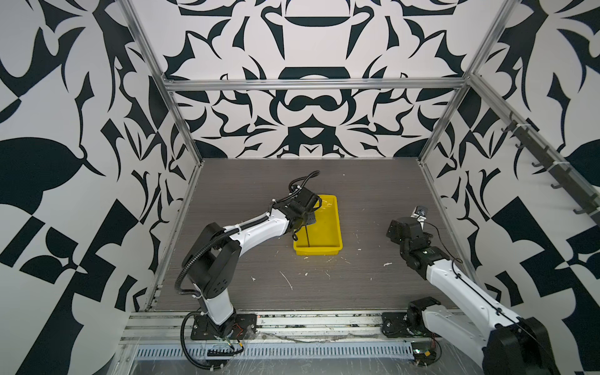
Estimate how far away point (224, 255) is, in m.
0.461
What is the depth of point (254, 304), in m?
0.800
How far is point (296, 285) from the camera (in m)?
0.838
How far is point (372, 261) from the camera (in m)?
0.894
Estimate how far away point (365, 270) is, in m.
0.872
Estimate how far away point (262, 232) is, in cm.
54.8
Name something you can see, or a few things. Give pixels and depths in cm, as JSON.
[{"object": "white slotted cable duct", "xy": [344, 349], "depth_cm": 71.6}]
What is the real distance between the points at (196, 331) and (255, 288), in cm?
21.4
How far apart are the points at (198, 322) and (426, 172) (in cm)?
120.3
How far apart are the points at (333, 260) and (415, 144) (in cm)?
74.8
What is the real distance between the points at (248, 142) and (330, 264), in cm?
70.7
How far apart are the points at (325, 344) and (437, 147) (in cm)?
100.6
